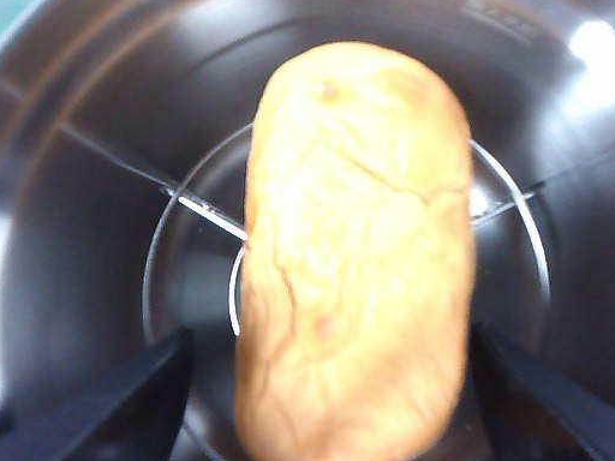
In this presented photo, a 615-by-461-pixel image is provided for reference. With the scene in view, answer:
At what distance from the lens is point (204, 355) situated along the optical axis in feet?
0.58

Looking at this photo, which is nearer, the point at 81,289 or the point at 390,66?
the point at 390,66

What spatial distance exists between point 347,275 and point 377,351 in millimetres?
15

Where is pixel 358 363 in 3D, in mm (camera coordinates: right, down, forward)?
(9, 24, 98)

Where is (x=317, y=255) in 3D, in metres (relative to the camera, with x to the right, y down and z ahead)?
(0.002, 0.005, 0.100)

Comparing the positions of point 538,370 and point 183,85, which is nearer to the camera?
point 538,370

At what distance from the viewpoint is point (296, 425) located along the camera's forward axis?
0.325ft

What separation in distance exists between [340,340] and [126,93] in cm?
7.6

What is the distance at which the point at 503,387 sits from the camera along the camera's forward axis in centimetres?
10.1

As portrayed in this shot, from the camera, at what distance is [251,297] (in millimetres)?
105

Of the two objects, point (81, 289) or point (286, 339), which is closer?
point (286, 339)

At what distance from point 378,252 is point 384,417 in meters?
0.03

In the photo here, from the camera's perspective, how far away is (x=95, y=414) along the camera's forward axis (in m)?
0.09

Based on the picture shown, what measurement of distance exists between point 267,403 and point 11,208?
0.07m

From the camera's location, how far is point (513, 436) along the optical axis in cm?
9.9

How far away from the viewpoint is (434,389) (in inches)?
3.88

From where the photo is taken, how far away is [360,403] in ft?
0.32

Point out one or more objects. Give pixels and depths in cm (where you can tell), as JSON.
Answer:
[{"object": "wire rack", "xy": [196, 210]}, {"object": "potato", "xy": [352, 258], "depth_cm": 9.9}]
